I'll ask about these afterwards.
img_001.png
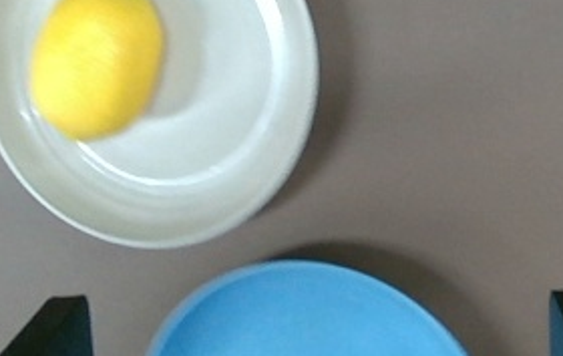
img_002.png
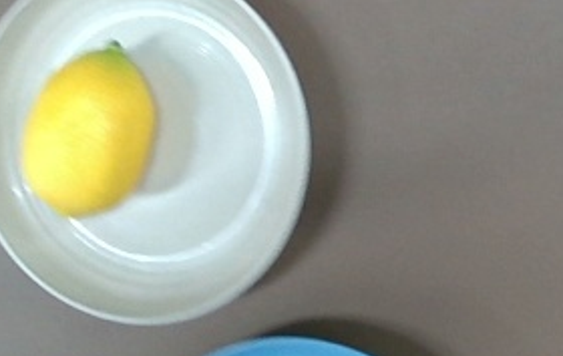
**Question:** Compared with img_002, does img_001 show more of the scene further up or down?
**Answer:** down

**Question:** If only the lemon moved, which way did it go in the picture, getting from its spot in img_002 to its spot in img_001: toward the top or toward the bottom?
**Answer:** toward the top

